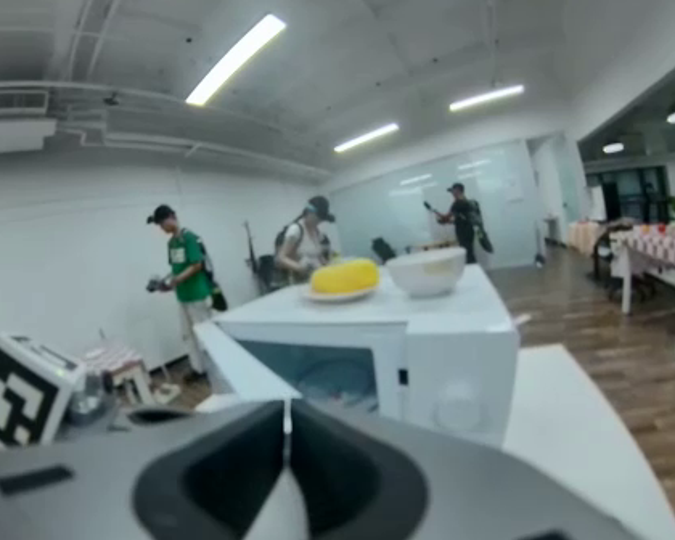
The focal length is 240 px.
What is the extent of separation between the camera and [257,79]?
297.3 centimetres

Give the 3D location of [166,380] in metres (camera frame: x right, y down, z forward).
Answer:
(-1.847, 1.231, 2.090)

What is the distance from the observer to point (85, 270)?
1757 mm

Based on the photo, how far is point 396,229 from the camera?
5.452 metres

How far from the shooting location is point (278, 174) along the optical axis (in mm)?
4872

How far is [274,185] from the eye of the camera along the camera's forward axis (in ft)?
15.362

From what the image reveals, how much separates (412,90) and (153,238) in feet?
16.497

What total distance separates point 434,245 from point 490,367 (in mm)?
4958

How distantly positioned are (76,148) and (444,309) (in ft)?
12.211

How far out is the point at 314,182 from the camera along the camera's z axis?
6.028 meters

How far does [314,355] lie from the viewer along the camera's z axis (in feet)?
1.982

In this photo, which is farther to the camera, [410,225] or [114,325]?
[410,225]

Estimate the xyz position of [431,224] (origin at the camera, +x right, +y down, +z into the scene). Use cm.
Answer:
(198.0, -95.5, 507.8)

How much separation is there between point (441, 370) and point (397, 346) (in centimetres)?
5.5

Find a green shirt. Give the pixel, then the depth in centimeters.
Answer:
[182,262], 187.0 centimeters

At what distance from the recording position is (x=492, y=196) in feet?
14.486

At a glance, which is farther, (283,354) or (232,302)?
(232,302)

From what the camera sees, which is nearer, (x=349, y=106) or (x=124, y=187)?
(x=124, y=187)
